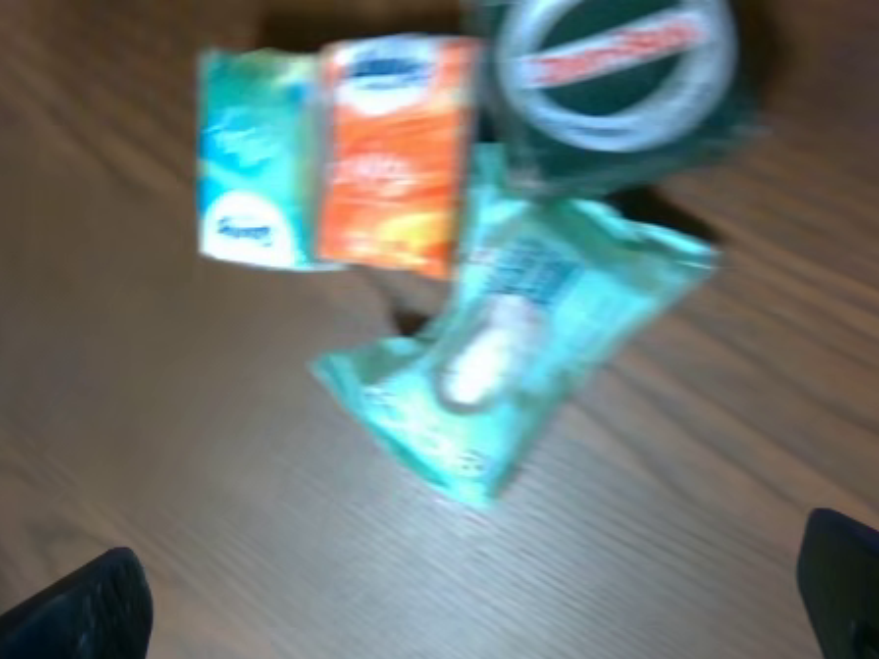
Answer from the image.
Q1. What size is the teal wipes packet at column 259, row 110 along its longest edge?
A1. 7.2cm

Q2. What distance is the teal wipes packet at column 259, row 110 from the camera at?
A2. 21.5cm

